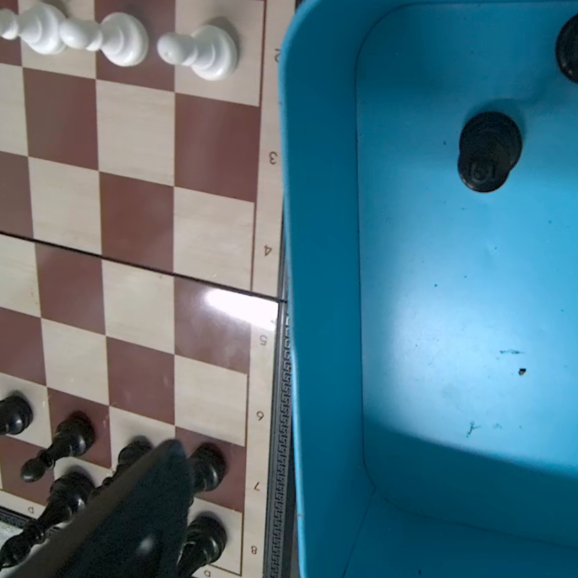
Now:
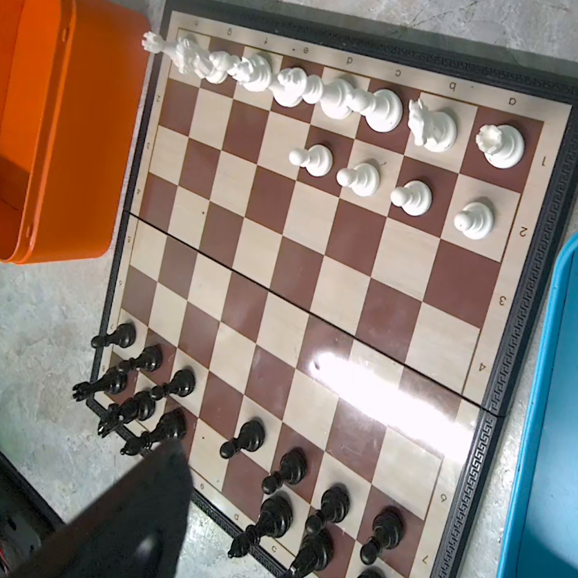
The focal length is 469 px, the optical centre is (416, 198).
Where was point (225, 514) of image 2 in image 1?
[17, 512]
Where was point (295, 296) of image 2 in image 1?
[9, 224]
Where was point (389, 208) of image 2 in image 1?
[96, 65]
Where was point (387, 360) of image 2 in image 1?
[150, 275]
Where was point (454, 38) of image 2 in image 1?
out of view
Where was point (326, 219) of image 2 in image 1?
[15, 103]
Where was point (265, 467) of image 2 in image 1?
[45, 445]
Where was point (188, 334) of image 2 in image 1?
out of view
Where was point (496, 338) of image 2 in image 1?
[276, 209]
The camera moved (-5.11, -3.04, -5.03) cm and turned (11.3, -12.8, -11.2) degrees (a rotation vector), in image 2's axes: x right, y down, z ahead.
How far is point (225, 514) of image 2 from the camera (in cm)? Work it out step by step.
Same point in image 1: (17, 512)
Lens distortion: small, but non-square pixels can throw off triangulation
Estimated depth ≈ 28.3 cm
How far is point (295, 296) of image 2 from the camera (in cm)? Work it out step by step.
Same point in image 1: (9, 224)
Lens distortion: small
With the camera's turn undone = (9, 224) rotated by (-11.3, 12.8, 11.2) degrees = (155, 247)
Disparity in x = 155 − 295 = -140 px
Pixels from centre = 155 − 416 = -261 px
Depth = (focal length × move right − pixels from centre × move ahead) / disparity = (469 × (-5.11) − (-261) × (-5.03)) / (-140) = (-2396.59 − 1312.83) / (-140) = -3709.42 / (-140) = 26.5 cm
